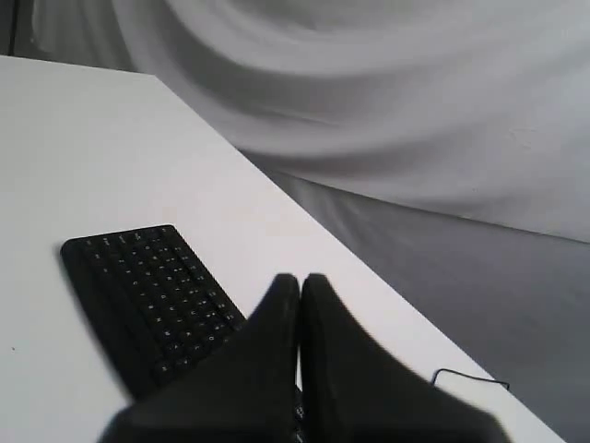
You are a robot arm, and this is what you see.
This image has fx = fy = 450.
Along the line the hand is pointing, how far ahead of the fingertips does the keyboard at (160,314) lie? Tell me briefly. Answer: 307 millimetres along the approach axis.
From the jaws, how far left or right is the keyboard? Tell me briefly. Answer: Just about 137 millimetres left.
